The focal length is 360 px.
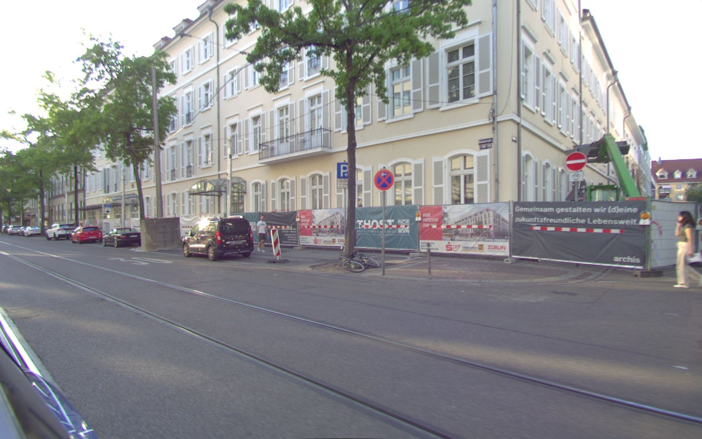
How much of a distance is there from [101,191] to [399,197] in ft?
141

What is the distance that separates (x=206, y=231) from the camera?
15.6m

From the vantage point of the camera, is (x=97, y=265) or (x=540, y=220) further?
(x=97, y=265)

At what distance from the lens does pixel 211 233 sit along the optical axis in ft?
50.2

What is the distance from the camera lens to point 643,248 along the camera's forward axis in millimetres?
9674

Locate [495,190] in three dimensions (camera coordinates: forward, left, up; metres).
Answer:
(12.91, -5.30, 0.95)

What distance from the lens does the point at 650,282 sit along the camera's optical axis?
844cm

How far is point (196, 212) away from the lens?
2801 cm

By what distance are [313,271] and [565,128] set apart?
1570 centimetres

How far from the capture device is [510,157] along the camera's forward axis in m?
12.6

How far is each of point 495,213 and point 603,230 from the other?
3.04 m

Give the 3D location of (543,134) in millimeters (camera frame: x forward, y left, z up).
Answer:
(15375, -8363, 3420)

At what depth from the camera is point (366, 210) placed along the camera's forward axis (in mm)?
15977

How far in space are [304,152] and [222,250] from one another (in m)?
6.37

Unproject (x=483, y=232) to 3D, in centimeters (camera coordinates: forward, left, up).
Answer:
(1263, -478, -49)

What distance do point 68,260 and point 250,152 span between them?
11.1 metres

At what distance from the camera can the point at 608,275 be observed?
9.78 metres

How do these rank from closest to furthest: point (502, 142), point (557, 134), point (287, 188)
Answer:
point (502, 142), point (557, 134), point (287, 188)

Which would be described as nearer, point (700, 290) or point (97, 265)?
point (700, 290)

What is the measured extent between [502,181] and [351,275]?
6.51 metres

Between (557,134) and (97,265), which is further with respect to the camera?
(557,134)

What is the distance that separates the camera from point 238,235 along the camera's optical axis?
1558 centimetres

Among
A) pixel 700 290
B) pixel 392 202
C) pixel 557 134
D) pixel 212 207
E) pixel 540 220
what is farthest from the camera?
pixel 212 207
